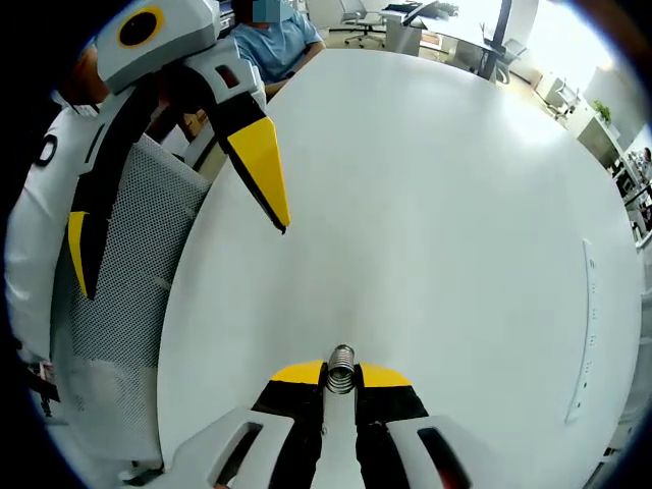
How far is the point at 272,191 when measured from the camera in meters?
0.080

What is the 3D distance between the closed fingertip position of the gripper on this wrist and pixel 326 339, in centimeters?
5.0

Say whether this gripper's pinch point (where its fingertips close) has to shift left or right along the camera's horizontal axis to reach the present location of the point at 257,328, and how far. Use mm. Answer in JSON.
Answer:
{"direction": "left", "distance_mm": 75}

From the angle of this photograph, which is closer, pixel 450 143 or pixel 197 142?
pixel 450 143

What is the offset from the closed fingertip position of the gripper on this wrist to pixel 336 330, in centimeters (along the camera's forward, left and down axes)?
(5.0, 0.3, -0.3)

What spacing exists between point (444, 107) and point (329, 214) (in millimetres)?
277

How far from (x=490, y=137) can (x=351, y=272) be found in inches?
12.11

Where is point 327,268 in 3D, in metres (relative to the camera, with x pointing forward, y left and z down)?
(0.191, 0.007, 0.007)

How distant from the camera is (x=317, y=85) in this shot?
285 mm

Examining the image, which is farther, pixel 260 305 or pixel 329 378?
pixel 260 305

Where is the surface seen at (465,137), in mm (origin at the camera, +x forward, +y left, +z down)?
(230, -185, -176)

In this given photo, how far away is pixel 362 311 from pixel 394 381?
97mm

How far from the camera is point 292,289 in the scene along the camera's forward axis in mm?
188

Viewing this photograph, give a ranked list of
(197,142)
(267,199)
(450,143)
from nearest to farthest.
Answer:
(267,199) < (450,143) < (197,142)

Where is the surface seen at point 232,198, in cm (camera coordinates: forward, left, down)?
(22.3, 11.9, -7.3)

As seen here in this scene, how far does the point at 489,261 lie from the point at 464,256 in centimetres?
3.3

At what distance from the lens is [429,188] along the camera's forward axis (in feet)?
0.679

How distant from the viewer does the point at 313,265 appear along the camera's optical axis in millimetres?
193

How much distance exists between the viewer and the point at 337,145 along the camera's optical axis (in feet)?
0.763

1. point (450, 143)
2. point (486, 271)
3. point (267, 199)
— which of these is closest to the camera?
point (267, 199)

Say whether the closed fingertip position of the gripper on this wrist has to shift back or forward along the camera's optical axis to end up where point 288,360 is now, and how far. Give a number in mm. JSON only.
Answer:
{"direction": "forward", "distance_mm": 45}

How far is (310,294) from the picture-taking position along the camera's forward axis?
185mm

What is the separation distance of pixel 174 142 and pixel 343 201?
169.2cm

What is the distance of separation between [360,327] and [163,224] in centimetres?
25.4

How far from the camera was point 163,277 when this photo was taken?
8.31 inches

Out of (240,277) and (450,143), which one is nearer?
(240,277)

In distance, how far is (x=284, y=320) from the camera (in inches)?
7.11
